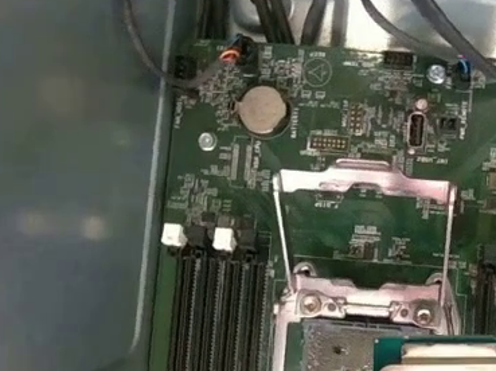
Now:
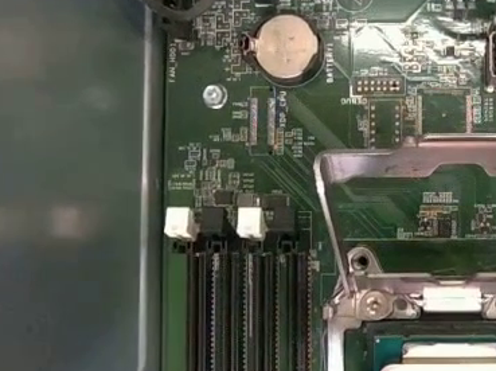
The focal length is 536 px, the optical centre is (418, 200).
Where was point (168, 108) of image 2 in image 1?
[172, 147]
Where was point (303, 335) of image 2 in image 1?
[257, 324]
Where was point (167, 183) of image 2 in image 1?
[167, 202]
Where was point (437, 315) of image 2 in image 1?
[357, 317]
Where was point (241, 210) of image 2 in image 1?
[217, 230]
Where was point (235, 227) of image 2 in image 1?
[212, 242]
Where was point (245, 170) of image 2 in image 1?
[225, 197]
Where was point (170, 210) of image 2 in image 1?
[166, 224]
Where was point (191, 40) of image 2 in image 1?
[193, 98]
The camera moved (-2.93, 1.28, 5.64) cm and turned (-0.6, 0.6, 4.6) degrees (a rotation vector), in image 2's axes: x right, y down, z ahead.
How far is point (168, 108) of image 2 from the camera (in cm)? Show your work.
In image 1: (172, 147)
Lens distortion: small
With the camera's turn undone = (172, 147) rotated by (0.6, -0.6, -4.6) degrees = (161, 161)
Parallax in y = 161 - 108 = 53 px
Pixels from centre = 161 - 200 = -39 px
Depth = (focal length * move down - pixels from centre * move ahead) / parallax = (536 * 1.28 - (-39) * 5.64) / 53 = (686.08 - (-219.96)) / 53 = 906.04 / 53 = 17.1 cm
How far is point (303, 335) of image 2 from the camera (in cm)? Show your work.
In image 1: (257, 324)
Lens distortion: small
With the camera's turn undone = (257, 324) rotated by (0.6, -0.6, -4.6) degrees = (262, 331)
Parallax in x = 262 - 303 = -41 px
Pixels from centre = 262 - 418 = -156 px
Depth = (focal length * move right - pixels from centre * move ahead) / parallax = (536 * (-2.93) - (-156) * 5.64) / (-41) = (-1570.48 - (-879.84)) / (-41) = -690.64 / (-41) = 16.8 cm
